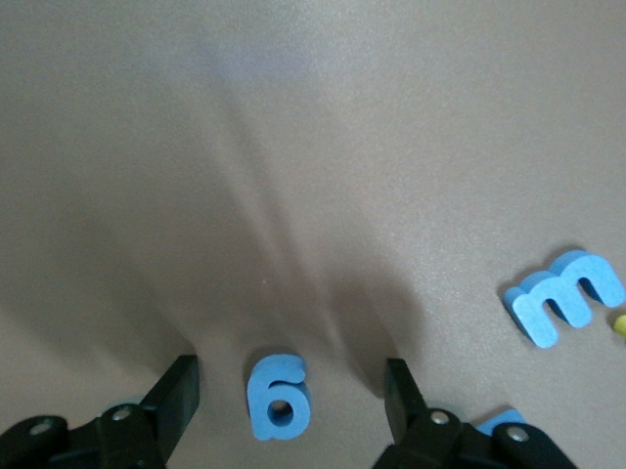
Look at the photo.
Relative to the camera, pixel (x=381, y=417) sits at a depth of 15 centimetres.
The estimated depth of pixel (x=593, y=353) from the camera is 15 centimetres.
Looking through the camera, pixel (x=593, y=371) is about 15 centimetres away.
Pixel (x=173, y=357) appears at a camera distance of 15 centimetres.
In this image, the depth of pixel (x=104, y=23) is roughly 13 centimetres.
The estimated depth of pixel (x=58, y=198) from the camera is 14 centimetres.
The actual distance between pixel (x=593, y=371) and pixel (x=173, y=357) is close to 17 centimetres.
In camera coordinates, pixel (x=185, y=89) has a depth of 13 centimetres.
